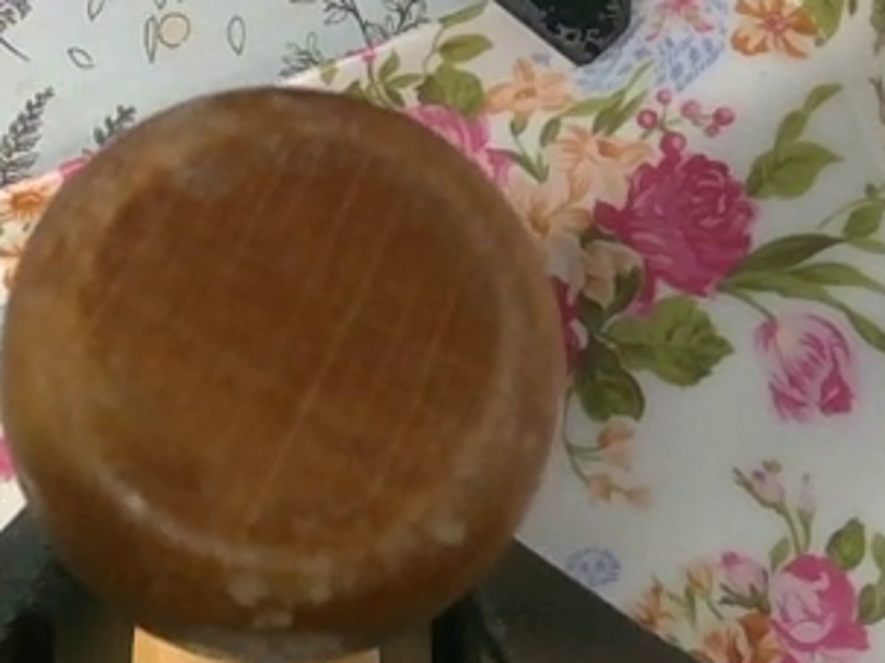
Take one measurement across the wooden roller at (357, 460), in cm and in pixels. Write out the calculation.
Real span ≈ 3.7 cm
Edges: (67, 563), (563, 388)
Apparent span = sqrt((563 - 67)^2 + (563 - 388)^2) = 526 px
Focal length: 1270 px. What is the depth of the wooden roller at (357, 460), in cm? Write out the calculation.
Distance = focal length * real span / apparent span = 1270 * 3.7 / 526 = 8.9 cm
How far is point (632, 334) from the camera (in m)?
0.230
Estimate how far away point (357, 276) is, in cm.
8.7
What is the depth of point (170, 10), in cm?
26.9
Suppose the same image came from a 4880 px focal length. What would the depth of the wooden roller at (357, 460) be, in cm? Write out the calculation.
Distance = focal length * real span / apparent span = 4880 * 3.7 / 526 = 34.3 cm
